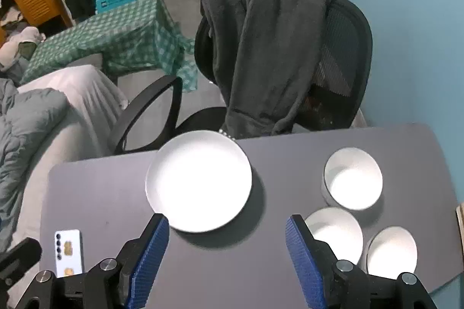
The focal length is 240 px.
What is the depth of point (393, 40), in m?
0.504
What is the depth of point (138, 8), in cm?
130.4
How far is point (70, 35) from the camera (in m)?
1.273
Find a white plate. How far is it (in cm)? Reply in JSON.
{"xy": [198, 181], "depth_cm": 40.6}
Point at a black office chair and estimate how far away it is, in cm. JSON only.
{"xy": [344, 40], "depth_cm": 39.3}
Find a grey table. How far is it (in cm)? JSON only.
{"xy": [230, 287], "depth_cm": 34.1}
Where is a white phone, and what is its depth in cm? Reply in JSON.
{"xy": [69, 253], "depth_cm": 36.5}
